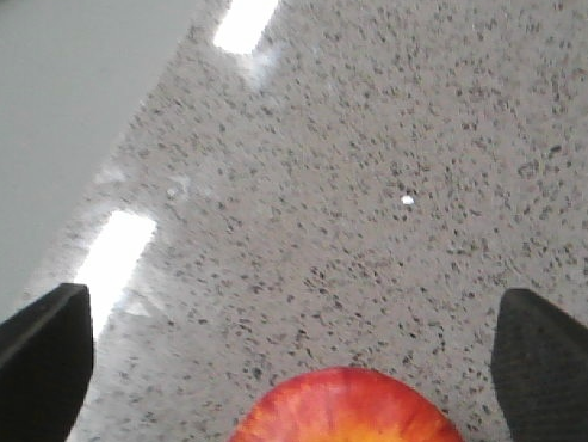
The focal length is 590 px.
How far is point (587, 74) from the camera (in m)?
0.272
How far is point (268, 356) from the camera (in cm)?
21.7
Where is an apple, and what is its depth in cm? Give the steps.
Location: (333, 427)
Endpoints: (237, 427), (453, 427)
Apparent size = 453 - 237 = 216 px
Actual size: about 5.6 cm
Depth = focal length * actual size / apparent size = 590 * 5.6 / 216 = 15.3 cm
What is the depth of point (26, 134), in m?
1.314
